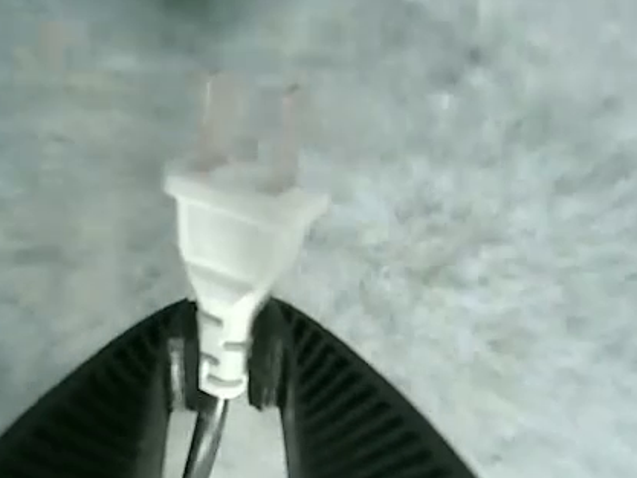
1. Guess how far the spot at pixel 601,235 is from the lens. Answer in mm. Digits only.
182
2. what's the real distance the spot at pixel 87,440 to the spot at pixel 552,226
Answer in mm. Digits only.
130
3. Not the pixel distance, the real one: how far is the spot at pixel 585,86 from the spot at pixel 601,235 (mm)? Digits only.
41
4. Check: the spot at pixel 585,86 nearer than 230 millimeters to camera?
Yes
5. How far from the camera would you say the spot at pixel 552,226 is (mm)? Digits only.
180
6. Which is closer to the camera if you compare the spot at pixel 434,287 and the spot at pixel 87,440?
spot at pixel 87,440
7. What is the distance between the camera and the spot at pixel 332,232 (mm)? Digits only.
179
